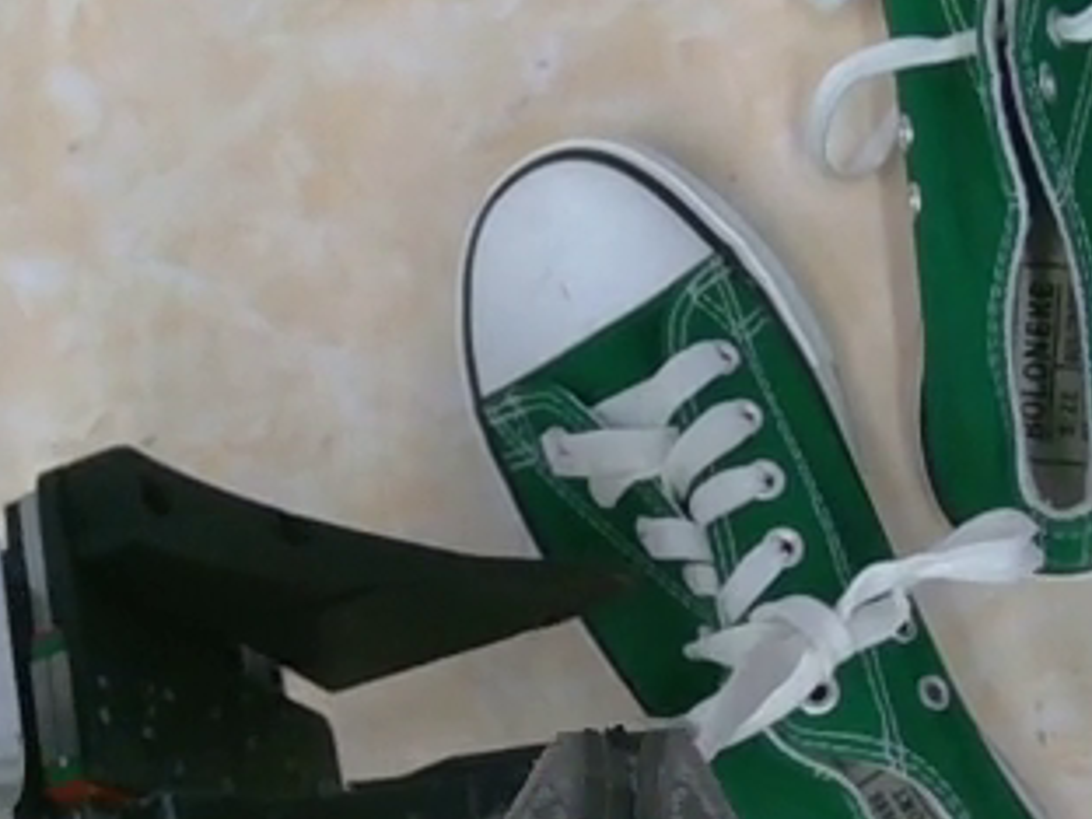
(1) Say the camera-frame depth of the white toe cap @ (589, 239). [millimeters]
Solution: approximately 380 millimeters
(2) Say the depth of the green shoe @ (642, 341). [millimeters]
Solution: approximately 372 millimeters
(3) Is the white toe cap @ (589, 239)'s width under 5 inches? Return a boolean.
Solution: true
